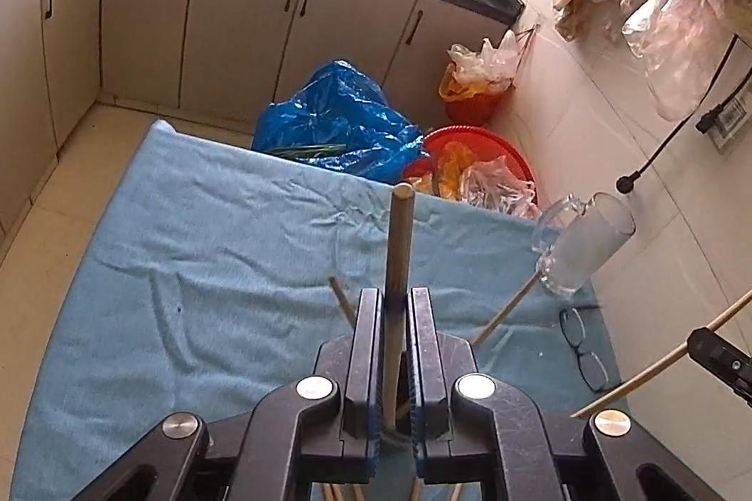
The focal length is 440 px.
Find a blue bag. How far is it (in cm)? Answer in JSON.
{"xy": [341, 126], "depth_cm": 90.7}
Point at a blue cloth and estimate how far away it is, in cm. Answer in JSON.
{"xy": [199, 303], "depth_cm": 40.5}
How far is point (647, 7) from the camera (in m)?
0.60
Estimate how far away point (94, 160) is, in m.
1.27
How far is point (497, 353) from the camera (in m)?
0.50
